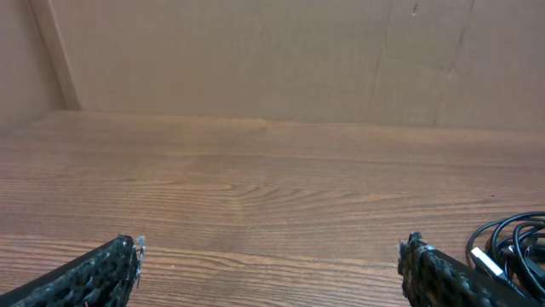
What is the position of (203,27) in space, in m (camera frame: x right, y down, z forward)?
(-0.138, -0.248, 0.543)

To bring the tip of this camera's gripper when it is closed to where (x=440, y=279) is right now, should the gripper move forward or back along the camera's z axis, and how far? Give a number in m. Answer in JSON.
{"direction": "back", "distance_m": 0.019}

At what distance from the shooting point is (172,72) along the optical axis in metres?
0.59

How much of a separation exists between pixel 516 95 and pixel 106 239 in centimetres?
76.3

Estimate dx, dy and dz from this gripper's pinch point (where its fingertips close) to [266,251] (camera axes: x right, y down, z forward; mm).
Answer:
(-7, 73, 207)

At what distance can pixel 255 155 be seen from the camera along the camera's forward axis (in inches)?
18.96

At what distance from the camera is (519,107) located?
0.57 metres

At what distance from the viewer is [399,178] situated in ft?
1.41

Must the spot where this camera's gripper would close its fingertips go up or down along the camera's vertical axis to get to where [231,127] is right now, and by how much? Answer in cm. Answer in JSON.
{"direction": "up", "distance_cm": 8.9}

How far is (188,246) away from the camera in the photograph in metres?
0.31

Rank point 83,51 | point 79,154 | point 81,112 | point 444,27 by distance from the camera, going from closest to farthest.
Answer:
point 79,154 < point 444,27 < point 83,51 < point 81,112

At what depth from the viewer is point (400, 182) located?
419 mm

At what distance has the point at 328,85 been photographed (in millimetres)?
579

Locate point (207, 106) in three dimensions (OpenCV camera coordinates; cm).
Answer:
(-14.8, -10.7, 62.1)

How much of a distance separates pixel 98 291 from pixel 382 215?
339 millimetres

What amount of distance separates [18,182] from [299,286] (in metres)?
0.44

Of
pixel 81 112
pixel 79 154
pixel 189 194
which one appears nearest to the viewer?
pixel 189 194

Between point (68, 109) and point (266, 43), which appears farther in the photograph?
point (68, 109)

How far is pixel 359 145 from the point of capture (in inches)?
20.44

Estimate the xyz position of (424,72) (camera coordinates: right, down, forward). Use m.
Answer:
(0.304, -0.165, 0.553)

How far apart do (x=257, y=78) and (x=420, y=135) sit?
0.35 m

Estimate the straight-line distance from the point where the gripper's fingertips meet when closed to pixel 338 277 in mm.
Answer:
212

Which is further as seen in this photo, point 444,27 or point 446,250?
point 444,27

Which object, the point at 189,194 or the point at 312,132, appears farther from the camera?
the point at 312,132

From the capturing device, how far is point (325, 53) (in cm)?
54.9

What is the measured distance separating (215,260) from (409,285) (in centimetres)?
23.6

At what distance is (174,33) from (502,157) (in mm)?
659
